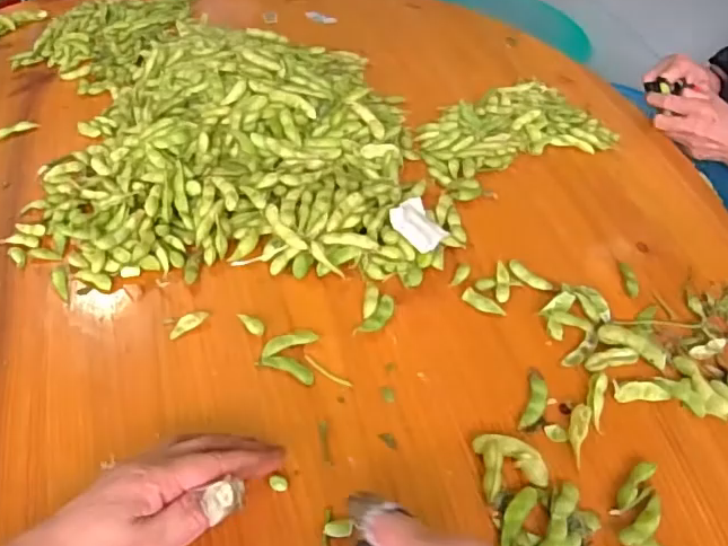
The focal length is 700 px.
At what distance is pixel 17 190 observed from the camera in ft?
2.038

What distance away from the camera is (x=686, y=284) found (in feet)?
1.922

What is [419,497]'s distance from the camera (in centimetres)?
41.5

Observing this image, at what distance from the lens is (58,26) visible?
86.7 cm

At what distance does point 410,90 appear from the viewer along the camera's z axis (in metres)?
0.791

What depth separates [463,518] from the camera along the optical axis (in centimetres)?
41.4

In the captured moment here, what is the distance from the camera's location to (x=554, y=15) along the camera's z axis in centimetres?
176.2
